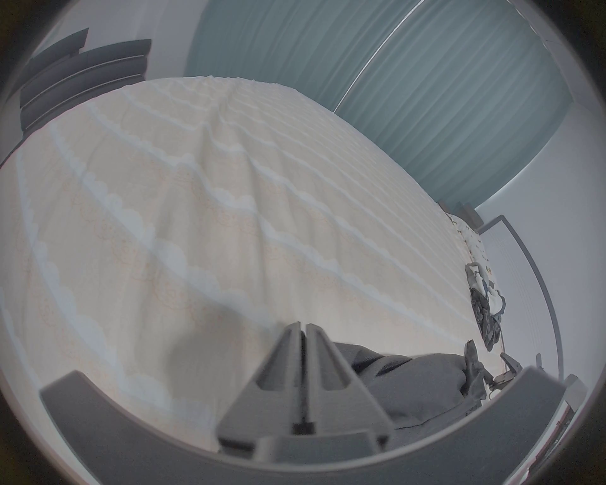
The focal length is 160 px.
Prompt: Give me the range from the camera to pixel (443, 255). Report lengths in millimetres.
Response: 425

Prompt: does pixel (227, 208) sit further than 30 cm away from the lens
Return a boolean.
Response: False

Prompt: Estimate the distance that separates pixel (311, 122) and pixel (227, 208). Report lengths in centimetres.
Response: 48.4

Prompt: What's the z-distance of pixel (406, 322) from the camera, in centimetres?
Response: 18.0

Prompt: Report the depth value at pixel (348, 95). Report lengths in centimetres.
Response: 100.1

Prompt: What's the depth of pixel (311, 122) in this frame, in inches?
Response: 17.8

